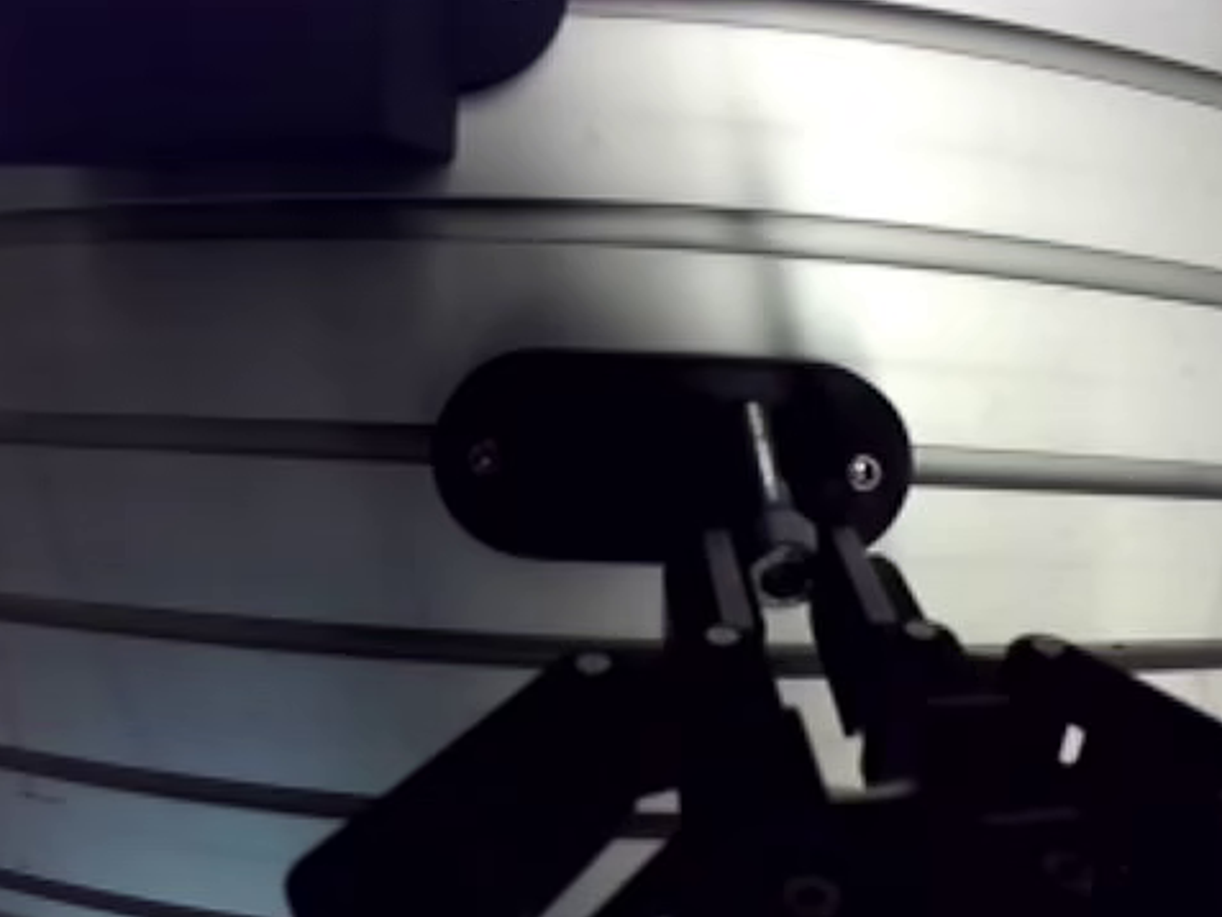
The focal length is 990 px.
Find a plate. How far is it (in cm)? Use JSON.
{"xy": [600, 459], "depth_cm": 20.4}
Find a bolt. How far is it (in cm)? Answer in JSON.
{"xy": [759, 452], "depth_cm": 19.2}
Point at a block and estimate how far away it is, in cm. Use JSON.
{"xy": [203, 78], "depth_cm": 12.9}
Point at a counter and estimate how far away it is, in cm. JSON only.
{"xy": [1215, 318], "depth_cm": 20.9}
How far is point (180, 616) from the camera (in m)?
0.232
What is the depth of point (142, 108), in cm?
13.0
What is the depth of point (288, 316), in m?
0.210
